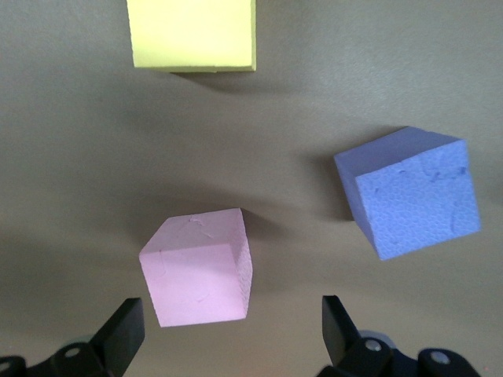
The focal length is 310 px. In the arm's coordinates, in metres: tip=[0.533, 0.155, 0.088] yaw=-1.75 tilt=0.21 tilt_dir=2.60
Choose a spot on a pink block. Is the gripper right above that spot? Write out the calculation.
Pink block: pixel (196, 261)
Where the gripper would land: (240, 261)
Error right in the image ≈ -0.027 m
Error up in the image ≈ 0.004 m
Image right, in the arm's axes = (cos(yaw), sin(yaw)) = (cos(-1.75), sin(-1.75)) = (-0.178, -0.984)
Image up, in the arm's axes = (-sin(yaw), cos(yaw)) = (0.984, -0.178)
Move = error right * image right + error up * image up = -0.027 * (-0.178, -0.984) + 0.004 * (0.984, -0.178) = (0.009, 0.026) m
Target = tip + move = (0.533, 0.155) + (0.009, 0.026) = (0.542, 0.181) m
Length of the move = sqrt(0.009^2 + 0.026^2) = 0.028 m
Lined up (within 0.02 m)? 0.028 >= 0.02, so no
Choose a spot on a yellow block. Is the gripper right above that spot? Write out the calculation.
Yellow block: pixel (178, 35)
Where the gripper would land: (240, 261)
Error right in the image ≈ -0.029 m
Error up in the image ≈ 0.135 m
Image right, in the arm's axes = (cos(yaw), sin(yaw)) = (cos(-1.75), sin(-1.75)) = (-0.178, -0.984)
Image up, in the arm's axes = (-sin(yaw), cos(yaw)) = (0.984, -0.178)
Move = error right * image right + error up * image up = -0.029 * (-0.178, -0.984) + 0.135 * (0.984, -0.178) = (0.138, 0.005) m
Target = tip + move = (0.533, 0.155) + (0.138, 0.005) = (0.671, 0.160) m
Length of the move = sqrt(0.138^2 + 0.005^2) = 0.138 m
Lined up (within 0.02 m)? 0.138 >= 0.02, so no
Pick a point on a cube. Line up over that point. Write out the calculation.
Cube: pixel (407, 184)
Where the gripper would land: (240, 261)
Error right in the image ≈ 0.098 m
Error up in the image ≈ 0.056 m
Image right, in the arm's axes = (cos(yaw), sin(yaw)) = (cos(-1.75), sin(-1.75)) = (-0.178, -0.984)
Image up, in the arm's axes = (-sin(yaw), cos(yaw)) = (0.984, -0.178)
Move = error right * image right + error up * image up = 0.098 * (-0.178, -0.984) + 0.056 * (0.984, -0.178) = (0.038, -0.106) m
Target = tip + move = (0.533, 0.155) + (0.038, -0.106) = (0.571, 0.049) m
Length of the move = sqrt(0.038^2 + (-0.106)^2) = 0.113 m
Lined up before the move (within 0.02 m)? 0.113 >= 0.02, so no
